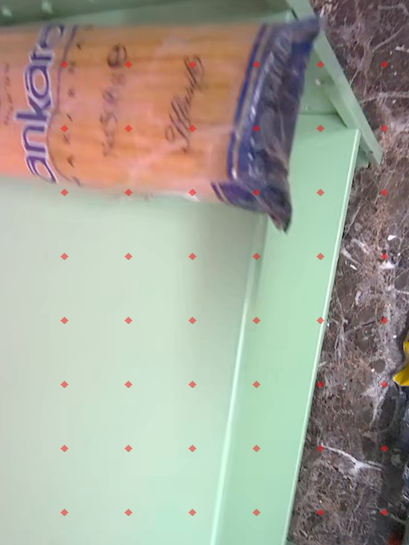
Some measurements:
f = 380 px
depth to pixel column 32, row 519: 26.7 cm
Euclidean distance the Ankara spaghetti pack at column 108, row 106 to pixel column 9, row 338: 17.3 cm
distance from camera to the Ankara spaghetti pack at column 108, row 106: 17.2 cm
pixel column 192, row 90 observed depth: 15.0 cm
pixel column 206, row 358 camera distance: 19.3 cm
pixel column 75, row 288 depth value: 23.6 cm
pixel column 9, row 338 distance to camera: 26.9 cm
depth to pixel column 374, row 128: 40.6 cm
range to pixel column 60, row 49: 18.7 cm
